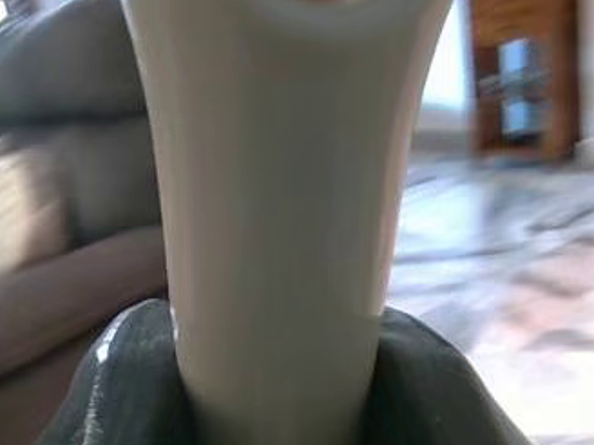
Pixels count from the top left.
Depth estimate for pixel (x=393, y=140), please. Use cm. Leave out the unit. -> 6.5
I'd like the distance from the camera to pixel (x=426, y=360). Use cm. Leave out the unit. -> 7.8
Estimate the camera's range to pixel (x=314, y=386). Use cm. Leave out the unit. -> 7.0
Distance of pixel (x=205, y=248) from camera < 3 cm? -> no
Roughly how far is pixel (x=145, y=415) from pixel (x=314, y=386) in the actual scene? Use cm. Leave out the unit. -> 1.7
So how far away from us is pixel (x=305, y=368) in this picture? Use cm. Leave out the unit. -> 6.8
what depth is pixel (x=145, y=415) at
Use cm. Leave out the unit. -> 7.0
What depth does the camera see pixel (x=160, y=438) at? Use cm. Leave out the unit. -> 6.8
